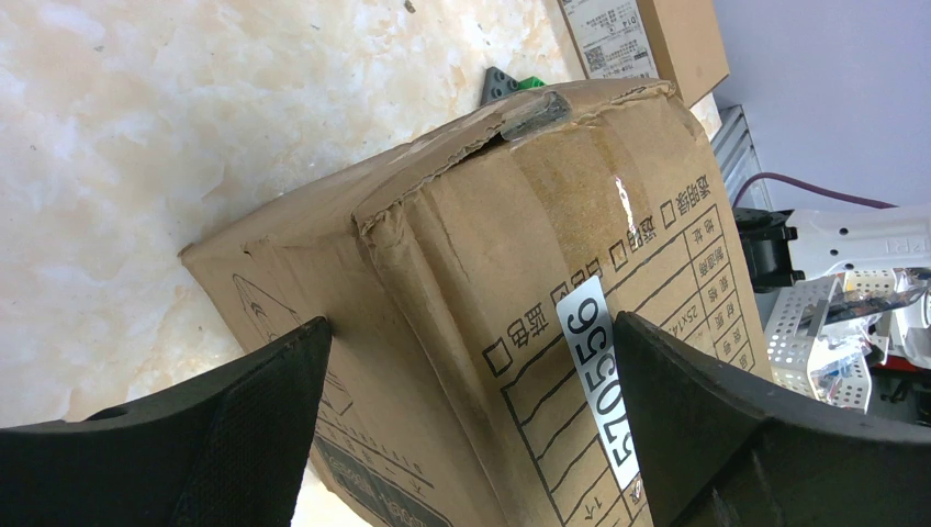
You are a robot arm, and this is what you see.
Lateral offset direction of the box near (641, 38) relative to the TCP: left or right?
Right
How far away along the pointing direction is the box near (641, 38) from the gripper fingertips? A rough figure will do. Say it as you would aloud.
Thirty-eight centimetres
